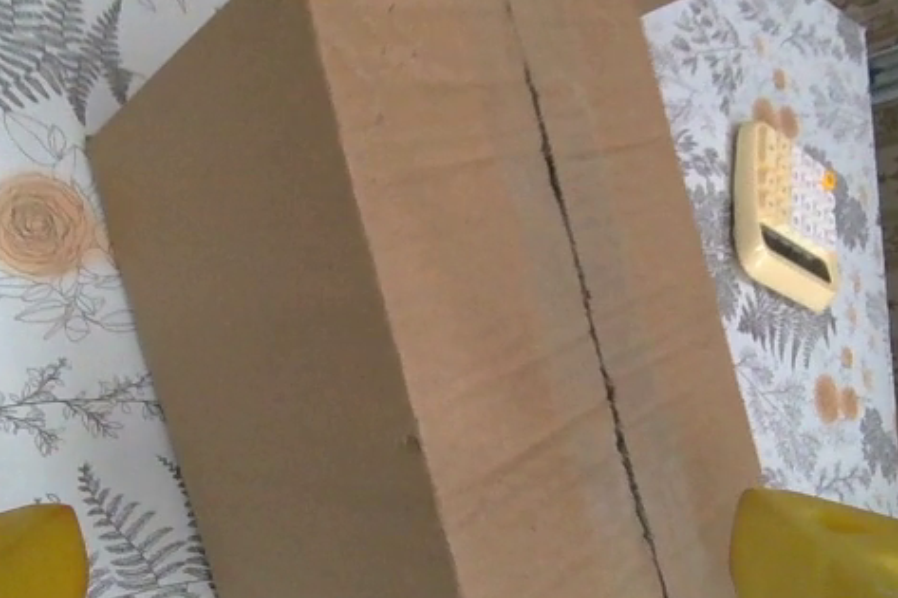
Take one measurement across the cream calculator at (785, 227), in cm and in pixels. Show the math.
Physical size: about 13.0 cm
Endpoints: (785, 133), (785, 297)
Size in the image = 297 - 133 = 164 px
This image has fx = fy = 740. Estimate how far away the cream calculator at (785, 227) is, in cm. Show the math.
Distance = focal length * physical size / size in the image = 740 * 13.0 / 164 = 58.7 cm
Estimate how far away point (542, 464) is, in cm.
18.6
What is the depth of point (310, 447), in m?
0.20
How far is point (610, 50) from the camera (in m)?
0.23
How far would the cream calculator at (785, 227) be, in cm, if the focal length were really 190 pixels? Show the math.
Distance = focal length * physical size / size in the image = 190 * 13.0 / 164 = 15.1 cm
